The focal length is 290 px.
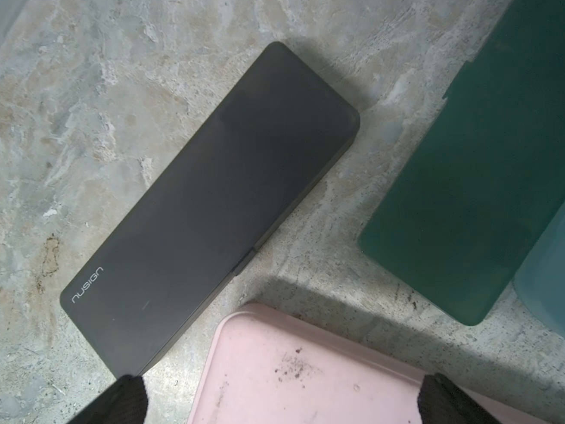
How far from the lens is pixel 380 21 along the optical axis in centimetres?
18.6

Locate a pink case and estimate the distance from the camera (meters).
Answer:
(304, 409), 0.141 meters

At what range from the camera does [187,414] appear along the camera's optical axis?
0.588 feet

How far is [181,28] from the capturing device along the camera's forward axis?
0.667 feet

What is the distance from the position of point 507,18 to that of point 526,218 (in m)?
0.095

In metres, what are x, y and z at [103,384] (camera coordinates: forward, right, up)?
(0.188, -0.122, -0.110)

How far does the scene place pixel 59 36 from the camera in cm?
21.6

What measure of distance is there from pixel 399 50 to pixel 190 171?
0.469ft

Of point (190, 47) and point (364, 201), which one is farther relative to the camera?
point (190, 47)

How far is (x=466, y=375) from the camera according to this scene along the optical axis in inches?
6.33

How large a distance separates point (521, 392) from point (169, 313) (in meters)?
0.197

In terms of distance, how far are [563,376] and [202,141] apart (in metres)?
0.230

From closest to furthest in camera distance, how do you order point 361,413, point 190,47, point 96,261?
point 361,413, point 96,261, point 190,47

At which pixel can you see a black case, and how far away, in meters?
[210,202], 0.167 meters

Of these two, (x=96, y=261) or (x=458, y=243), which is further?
(x=96, y=261)

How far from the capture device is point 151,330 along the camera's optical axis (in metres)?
0.162

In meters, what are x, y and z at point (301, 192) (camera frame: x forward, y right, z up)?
(0.162, 0.010, 0.010)

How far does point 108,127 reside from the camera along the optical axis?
204mm

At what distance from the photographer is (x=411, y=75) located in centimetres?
18.0
